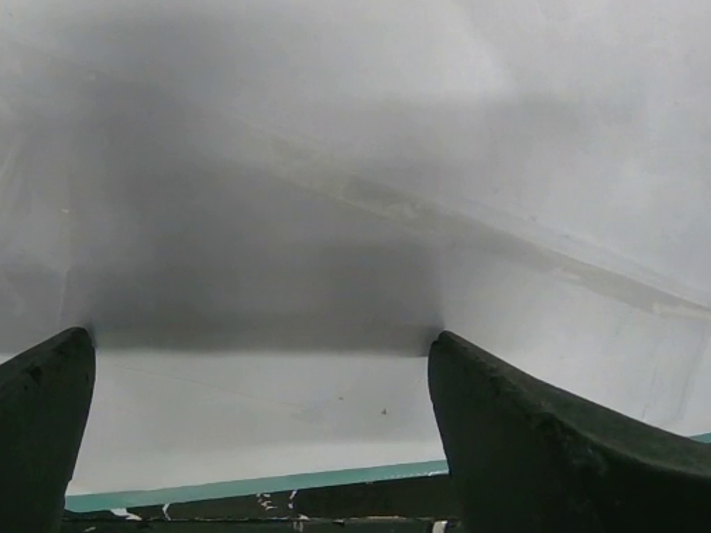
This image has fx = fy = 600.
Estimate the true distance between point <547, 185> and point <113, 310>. Approx. 101 mm
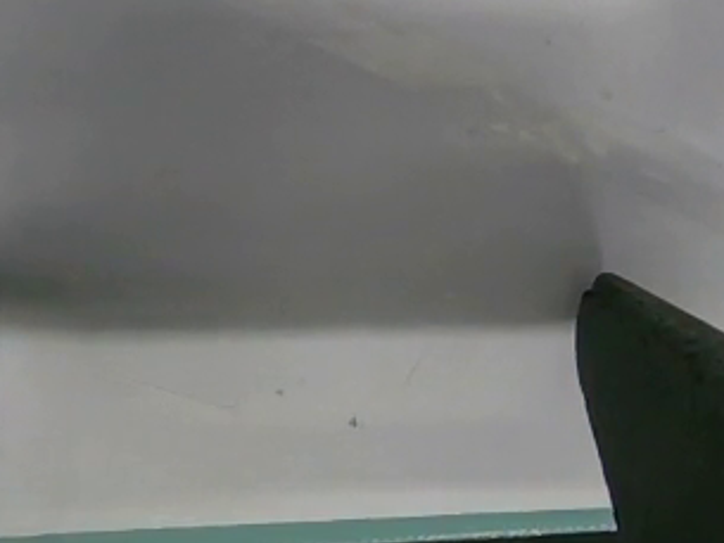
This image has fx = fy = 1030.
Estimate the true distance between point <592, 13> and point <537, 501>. Approx. 94 mm
